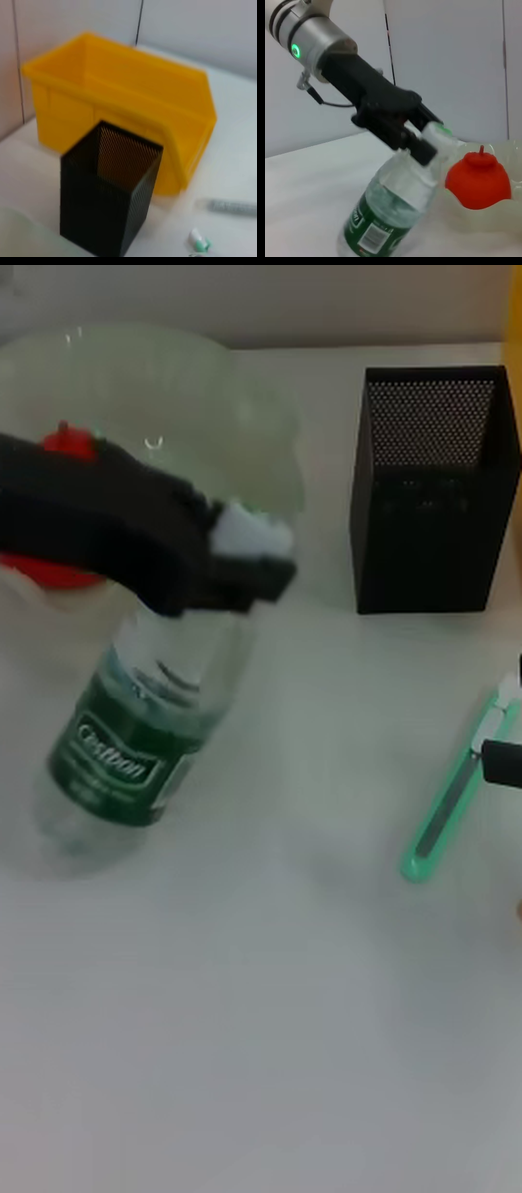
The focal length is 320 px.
The estimated depth of the orange located at [478, 181] from the camera is 43.9 centimeters.
Depth-wise, of the point at [476, 106] and the point at [409, 78], the nearer is the point at [476, 106].
In camera coordinates, the point at [281, 66] has a depth of 84.1 centimeters.
Of the pair the point at [304, 114] and the point at [457, 114], the one farther out is the point at [304, 114].
From the lens, the point at [423, 34] is about 79.2 centimeters away.
The distance between the camera and the point at [415, 25] comes out to 80.9 centimeters.
